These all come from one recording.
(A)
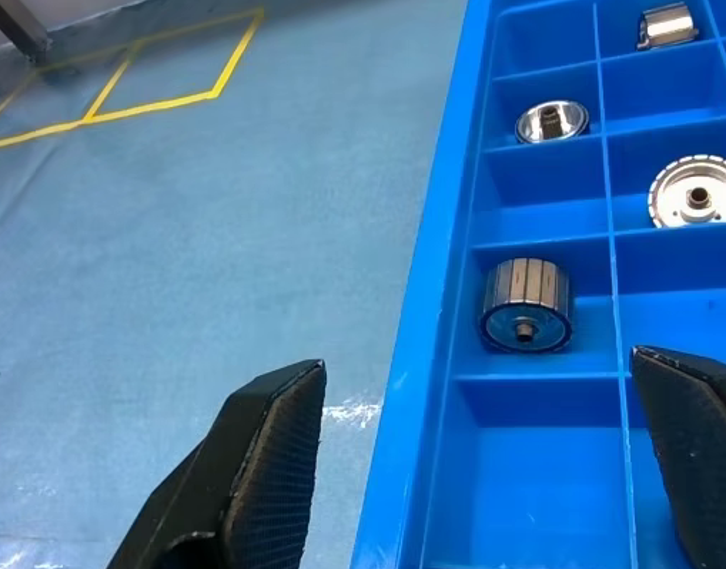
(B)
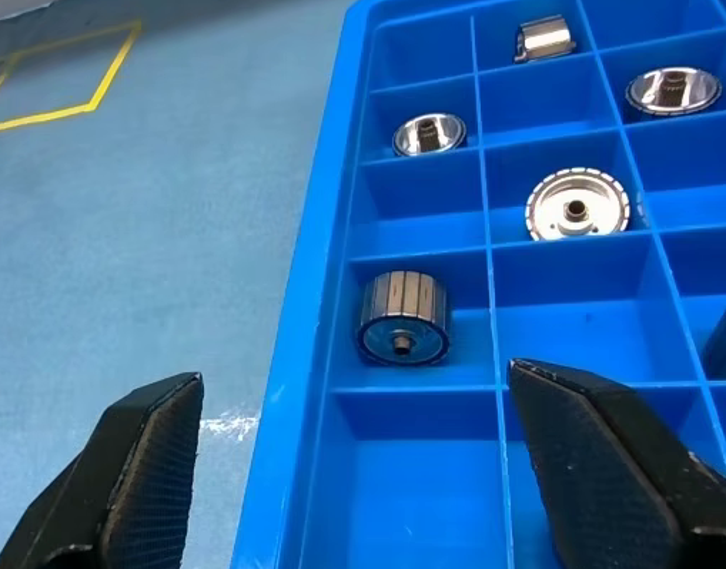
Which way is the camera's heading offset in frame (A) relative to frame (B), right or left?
left
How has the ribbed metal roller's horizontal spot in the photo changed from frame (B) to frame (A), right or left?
right
